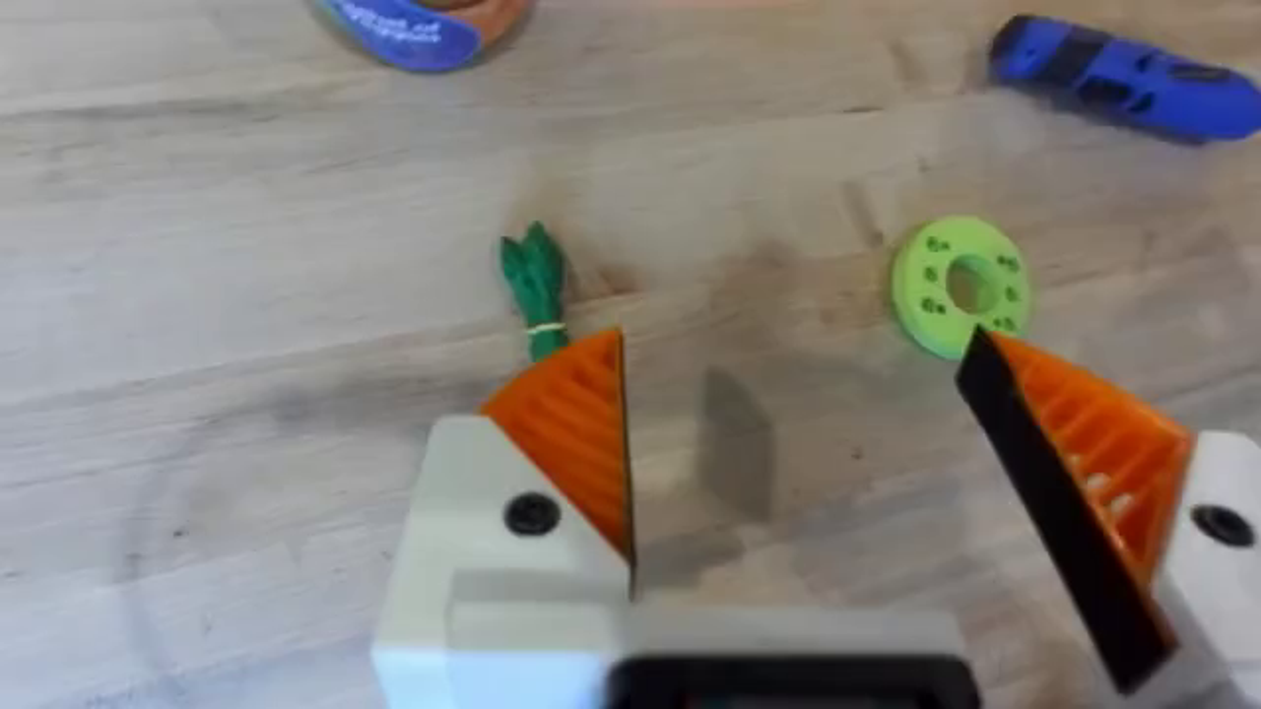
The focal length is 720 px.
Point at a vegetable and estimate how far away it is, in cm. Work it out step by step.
Location: (534, 288)
Endpoints: (512, 298), (564, 282)
Size in pixels = sqrt((564 - 512)^2 + (298 - 282)^2) = 54 px
Real size: about 3.2 cm
Depth = focal length * real size / size in pixels = 720 * 3.2 / 54 = 42.7 cm
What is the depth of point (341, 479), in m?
0.371
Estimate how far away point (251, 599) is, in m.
0.352
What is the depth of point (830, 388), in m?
0.447
